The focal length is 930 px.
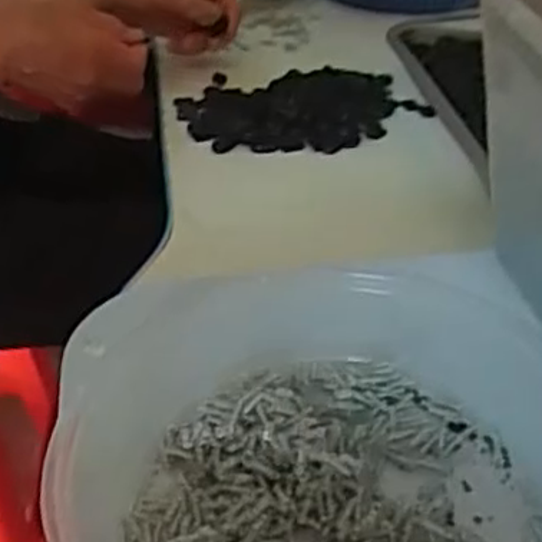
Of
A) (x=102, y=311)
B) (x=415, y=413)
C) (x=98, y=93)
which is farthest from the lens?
(x=98, y=93)

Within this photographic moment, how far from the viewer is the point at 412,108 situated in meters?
0.756

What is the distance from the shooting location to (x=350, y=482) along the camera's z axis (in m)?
0.333

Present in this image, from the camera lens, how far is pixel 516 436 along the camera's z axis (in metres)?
0.363

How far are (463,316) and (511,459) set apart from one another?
6.9 centimetres

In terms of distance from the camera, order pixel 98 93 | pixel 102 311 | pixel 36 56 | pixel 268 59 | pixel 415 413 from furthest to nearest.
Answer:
pixel 268 59
pixel 98 93
pixel 36 56
pixel 102 311
pixel 415 413

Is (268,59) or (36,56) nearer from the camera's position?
(36,56)

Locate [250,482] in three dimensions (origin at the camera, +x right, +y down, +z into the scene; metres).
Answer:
(-0.007, 0.077, 0.339)

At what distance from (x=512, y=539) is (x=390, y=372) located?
8.4 centimetres

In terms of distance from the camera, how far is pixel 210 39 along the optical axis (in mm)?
819

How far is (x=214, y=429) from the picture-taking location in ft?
1.157

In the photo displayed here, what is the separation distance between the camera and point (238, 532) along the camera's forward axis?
32.4 cm

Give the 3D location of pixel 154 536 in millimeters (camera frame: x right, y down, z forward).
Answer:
(-41, 94, 331)

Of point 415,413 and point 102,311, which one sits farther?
point 102,311

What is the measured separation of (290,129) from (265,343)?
327mm

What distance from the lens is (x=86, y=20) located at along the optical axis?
758 mm

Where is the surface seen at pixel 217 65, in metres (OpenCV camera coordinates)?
(-0.049, -0.189, 0.844)

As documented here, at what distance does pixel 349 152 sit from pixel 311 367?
0.351 meters

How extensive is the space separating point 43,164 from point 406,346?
550 mm

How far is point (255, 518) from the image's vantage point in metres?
0.327

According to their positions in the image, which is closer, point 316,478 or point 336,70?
point 316,478

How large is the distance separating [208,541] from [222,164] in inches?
17.75

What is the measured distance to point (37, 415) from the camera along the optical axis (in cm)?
117.2
